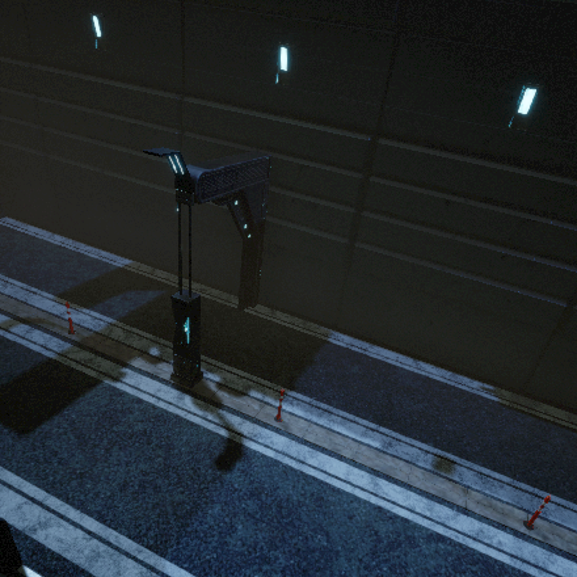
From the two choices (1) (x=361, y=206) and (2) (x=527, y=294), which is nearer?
(2) (x=527, y=294)

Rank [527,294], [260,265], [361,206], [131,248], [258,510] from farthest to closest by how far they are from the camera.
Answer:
1. [131,248]
2. [260,265]
3. [361,206]
4. [527,294]
5. [258,510]

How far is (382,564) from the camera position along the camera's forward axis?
6.97 meters

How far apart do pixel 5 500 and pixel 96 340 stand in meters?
5.00

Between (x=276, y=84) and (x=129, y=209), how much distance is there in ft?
23.6

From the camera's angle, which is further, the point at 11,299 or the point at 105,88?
the point at 105,88

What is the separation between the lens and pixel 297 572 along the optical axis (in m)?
6.71

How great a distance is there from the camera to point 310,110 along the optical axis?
38.7 ft

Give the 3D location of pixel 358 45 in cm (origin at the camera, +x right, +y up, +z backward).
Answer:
(173, 582, -1075)

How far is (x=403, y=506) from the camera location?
807 cm

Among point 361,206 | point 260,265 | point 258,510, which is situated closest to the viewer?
point 258,510

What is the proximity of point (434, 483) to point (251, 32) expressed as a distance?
12.1 m

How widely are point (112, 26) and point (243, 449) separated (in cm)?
1276

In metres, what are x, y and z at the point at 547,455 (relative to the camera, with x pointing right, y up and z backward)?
(6.44, -4.18, -9.80)

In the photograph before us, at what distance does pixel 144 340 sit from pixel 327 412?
5.62 m

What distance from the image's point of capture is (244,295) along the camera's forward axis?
14003mm

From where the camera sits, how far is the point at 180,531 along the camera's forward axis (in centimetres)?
715

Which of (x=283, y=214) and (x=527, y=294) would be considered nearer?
(x=527, y=294)

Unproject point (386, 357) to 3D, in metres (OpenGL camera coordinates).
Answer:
(3.05, -2.19, -12.78)

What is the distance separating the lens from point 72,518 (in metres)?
7.17

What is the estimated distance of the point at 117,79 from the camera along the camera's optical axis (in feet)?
46.9

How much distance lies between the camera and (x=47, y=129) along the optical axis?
15.9m

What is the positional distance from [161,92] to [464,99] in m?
8.66
